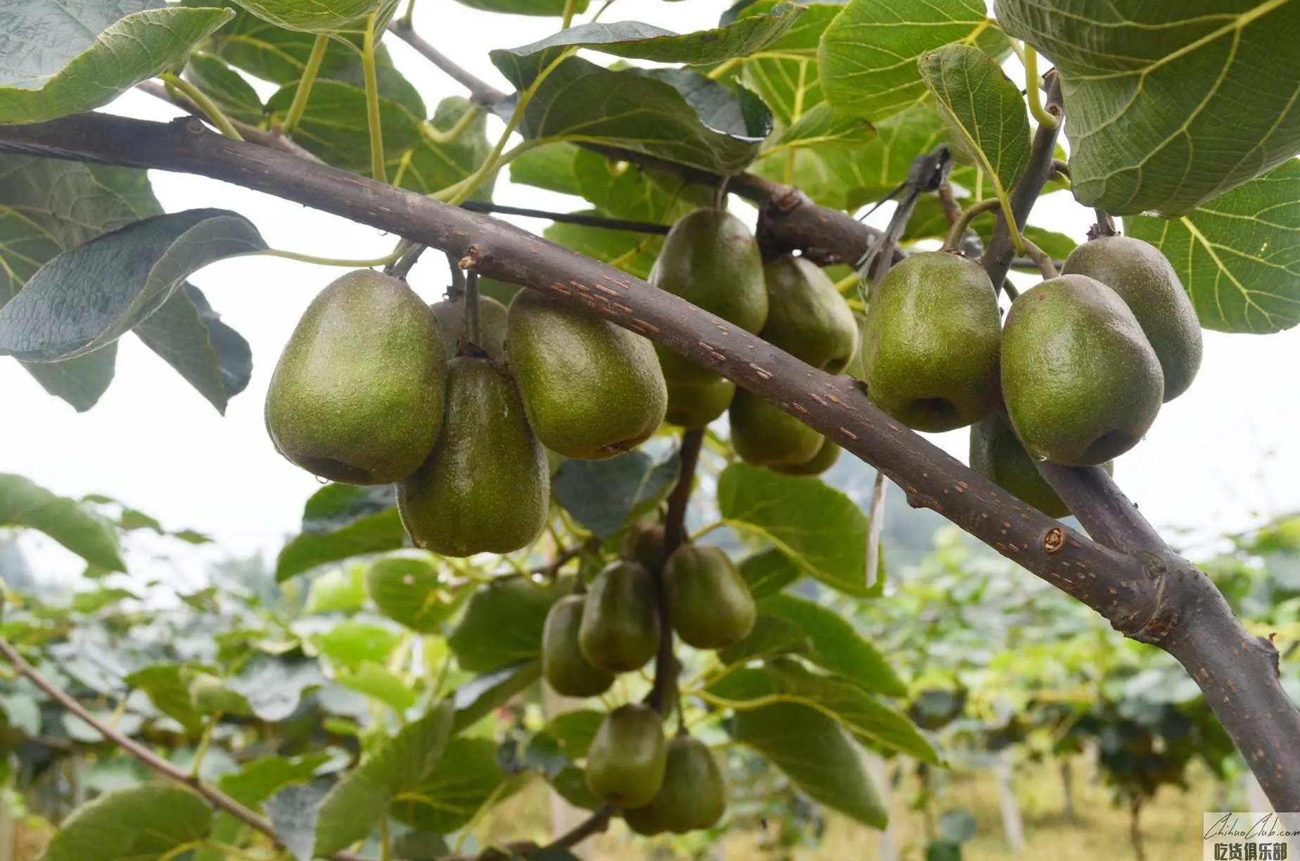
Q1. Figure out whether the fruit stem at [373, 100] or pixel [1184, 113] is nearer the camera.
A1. pixel [1184, 113]

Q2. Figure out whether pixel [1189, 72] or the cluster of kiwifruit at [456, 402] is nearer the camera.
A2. pixel [1189, 72]

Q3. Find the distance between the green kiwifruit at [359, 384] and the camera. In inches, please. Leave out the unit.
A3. 19.0

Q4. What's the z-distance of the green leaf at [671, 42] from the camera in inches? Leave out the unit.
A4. 18.7

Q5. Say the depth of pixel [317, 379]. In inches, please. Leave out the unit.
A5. 19.0

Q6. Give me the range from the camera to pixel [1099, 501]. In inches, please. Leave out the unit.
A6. 19.0

